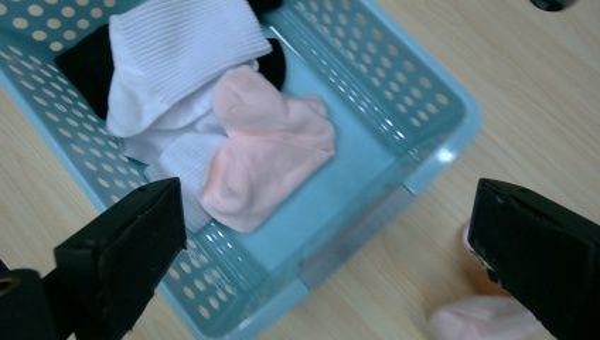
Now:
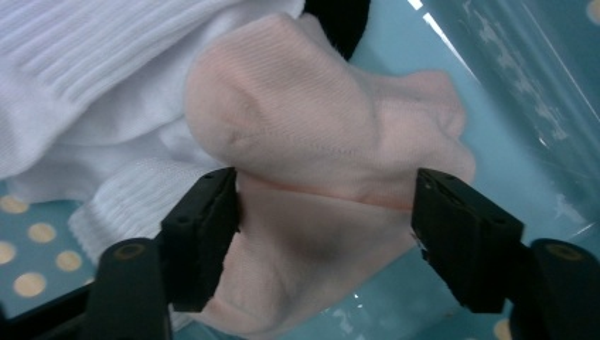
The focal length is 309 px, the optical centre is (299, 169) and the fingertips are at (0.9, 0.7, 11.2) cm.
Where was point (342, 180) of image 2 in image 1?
[274, 129]
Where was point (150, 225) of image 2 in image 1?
[188, 166]
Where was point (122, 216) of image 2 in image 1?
[174, 162]
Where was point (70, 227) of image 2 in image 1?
[145, 173]
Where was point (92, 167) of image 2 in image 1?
[157, 147]
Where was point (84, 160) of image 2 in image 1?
[154, 142]
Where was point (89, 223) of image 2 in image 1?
[157, 168]
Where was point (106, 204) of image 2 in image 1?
[167, 156]
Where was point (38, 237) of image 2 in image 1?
[133, 172]
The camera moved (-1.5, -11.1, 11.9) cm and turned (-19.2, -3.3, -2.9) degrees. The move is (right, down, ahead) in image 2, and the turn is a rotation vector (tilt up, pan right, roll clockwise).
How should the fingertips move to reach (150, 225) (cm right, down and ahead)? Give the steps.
Same point in image 1: (188, 166)
Lens distortion: small
Corrected for the turn = (188, 166) rotated by (19.2, 3.3, 2.9) degrees = (204, 54)
Shift in y = 54 - 225 = -171 px
Pixels from centre = 54 - 169 = -115 px
Depth = (focal length * move down - pixels from centre * move ahead) / shift = (309 * (-11.1) - (-115) * 11.9) / (-171) = (-3429.9 - (-1368.5)) / (-171) = -2061.4 / (-171) = 12.1 cm
Right of the camera = (x - centre x) * depth / focal length = (150 - 299) * 12.1 / 309 = -5.8 cm
Down from the camera = (y - centre y) * depth / focal length = (225 - 169) * 12.1 / 309 = 2.2 cm
From the fingertips = (right, down, depth) - fingertips = (-5.8, 2.2, 12.1) - (0.9, 0.7, 11.2) = (-6.7, 1.5, 0.9) cm
Between the fingers? no
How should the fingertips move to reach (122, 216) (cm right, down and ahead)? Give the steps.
Same point in image 1: (174, 162)
Lens distortion: small
Corrected for the turn = (174, 162) rotated by (19.2, 3.3, 2.9) degrees = (190, 48)
Shift in y = 48 - 216 = -168 px
Pixels from centre = 48 - 169 = -121 px
Depth = (focal length * move down - pixels from centre * move ahead) / shift = (309 * (-11.1) - (-121) * 11.9) / (-168) = (-3429.9 - (-1439.9)) / (-168) = -1990 / (-168) = 11.8 cm
Right of the camera = (x - centre x) * depth / focal length = (122 - 299) * 11.8 / 309 = -6.8 cm
Down from the camera = (y - centre y) * depth / focal length = (216 - 169) * 11.8 / 309 = 1.8 cm
From the fingertips = (right, down, depth) - fingertips = (-6.8, 1.8, 11.8) - (0.9, 0.7, 11.2) = (-7.7, 1.1, 0.6) cm
Between the fingers? no
